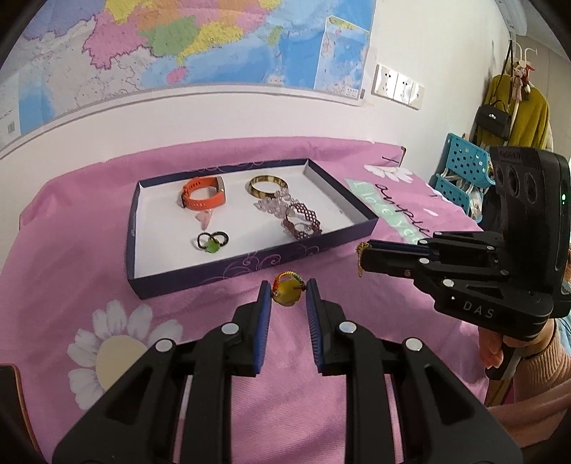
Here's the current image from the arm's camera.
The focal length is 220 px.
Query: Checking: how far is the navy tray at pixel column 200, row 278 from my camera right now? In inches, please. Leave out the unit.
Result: 7.4
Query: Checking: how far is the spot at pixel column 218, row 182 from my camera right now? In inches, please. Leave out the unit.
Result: 11.5
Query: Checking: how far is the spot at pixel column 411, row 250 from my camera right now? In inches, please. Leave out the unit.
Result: 5.5
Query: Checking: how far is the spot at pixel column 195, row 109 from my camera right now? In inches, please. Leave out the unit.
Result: 12.8
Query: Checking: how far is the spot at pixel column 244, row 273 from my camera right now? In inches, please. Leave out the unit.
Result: 8.4
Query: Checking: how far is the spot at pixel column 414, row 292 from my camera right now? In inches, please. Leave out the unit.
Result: 8.8
